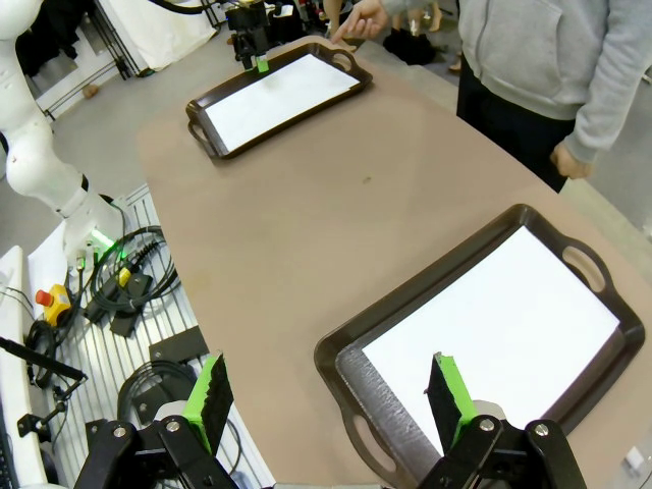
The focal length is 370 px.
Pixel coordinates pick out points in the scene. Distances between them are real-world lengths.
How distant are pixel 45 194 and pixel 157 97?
2.592 metres

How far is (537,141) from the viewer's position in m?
0.698

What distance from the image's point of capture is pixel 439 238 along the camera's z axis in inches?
20.85

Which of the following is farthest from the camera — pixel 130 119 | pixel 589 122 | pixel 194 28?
pixel 194 28

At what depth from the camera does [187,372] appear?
0.628m

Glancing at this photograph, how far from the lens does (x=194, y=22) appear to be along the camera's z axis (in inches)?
116.49

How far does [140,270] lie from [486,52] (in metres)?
0.911

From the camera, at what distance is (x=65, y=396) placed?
59.6cm

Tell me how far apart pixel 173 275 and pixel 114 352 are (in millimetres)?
226

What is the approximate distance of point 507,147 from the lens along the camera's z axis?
0.769 m

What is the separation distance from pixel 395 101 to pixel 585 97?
15.53 inches

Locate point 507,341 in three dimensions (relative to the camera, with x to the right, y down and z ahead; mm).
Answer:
(232, 110, 425)

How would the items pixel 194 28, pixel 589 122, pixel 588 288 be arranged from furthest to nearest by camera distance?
1. pixel 194 28
2. pixel 589 122
3. pixel 588 288

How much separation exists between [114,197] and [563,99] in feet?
7.980

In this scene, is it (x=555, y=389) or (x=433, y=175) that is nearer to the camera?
(x=555, y=389)

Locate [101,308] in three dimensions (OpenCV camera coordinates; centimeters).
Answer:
(-52.0, 11.9, 73.4)

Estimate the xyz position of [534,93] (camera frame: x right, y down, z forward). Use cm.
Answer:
(41.2, -32.4, 59.9)

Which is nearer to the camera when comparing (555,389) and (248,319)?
(555,389)

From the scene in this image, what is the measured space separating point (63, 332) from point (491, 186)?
3.218 ft

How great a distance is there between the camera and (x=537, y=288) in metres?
0.451

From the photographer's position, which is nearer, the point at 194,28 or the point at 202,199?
the point at 202,199

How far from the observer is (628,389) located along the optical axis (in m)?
0.352

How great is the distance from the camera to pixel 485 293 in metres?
0.465
